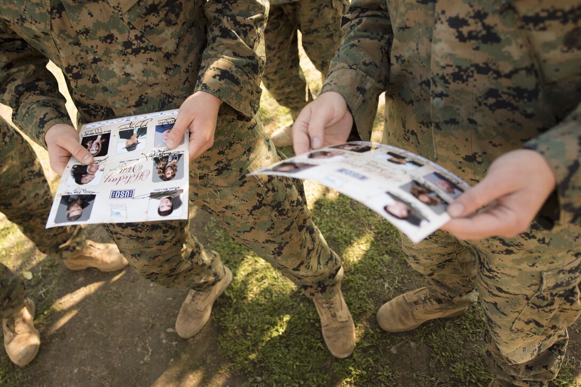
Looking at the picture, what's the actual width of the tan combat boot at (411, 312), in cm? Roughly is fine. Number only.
9

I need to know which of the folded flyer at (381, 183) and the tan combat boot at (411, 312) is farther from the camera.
tan combat boot

